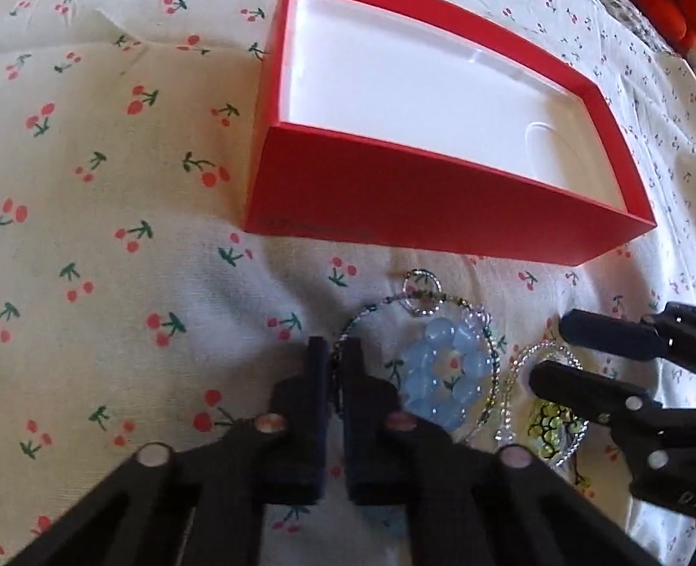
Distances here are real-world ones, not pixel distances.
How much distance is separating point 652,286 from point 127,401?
0.269m

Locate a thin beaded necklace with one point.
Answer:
(373, 306)

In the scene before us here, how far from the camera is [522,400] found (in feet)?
0.475

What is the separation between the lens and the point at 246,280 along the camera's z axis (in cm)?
11.6

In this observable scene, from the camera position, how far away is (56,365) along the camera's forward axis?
3.43 inches

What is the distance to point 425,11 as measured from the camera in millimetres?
125

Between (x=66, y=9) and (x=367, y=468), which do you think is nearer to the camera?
(x=367, y=468)

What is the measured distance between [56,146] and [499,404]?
7.80 inches

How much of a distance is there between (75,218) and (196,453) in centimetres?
8.4

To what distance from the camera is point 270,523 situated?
9.8cm

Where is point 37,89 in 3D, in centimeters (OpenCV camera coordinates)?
(-12.9, -7.8, 9.9)

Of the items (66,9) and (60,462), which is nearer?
(60,462)

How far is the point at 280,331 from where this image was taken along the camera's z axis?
0.116 m

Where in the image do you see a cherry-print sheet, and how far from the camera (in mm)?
(44, 176), 95 mm

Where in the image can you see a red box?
(409, 190)

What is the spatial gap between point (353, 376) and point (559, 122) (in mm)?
159

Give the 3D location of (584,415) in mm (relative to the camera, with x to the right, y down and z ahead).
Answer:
(92, 53, 118)

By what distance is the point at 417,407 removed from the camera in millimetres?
127

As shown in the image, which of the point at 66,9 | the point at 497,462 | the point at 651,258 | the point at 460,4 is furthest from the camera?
the point at 460,4

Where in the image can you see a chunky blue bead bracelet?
(445, 374)

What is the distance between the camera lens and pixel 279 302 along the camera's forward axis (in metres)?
0.119
